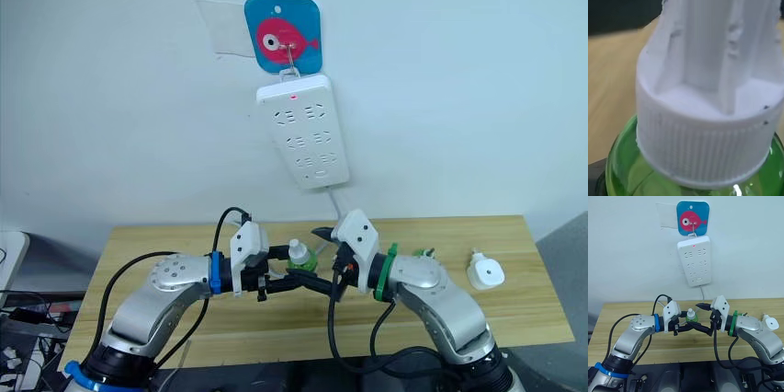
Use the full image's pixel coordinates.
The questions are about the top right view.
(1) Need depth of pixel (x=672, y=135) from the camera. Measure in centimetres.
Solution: ~5.6 centimetres
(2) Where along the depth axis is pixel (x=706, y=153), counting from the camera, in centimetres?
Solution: ~5.6 centimetres
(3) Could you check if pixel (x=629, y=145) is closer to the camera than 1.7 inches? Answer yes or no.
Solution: no
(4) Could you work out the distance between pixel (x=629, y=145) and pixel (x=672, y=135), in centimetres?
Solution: ~1.5 centimetres
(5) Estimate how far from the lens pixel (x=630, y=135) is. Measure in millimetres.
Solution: ~69 millimetres
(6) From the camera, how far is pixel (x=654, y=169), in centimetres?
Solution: ~6.3 centimetres
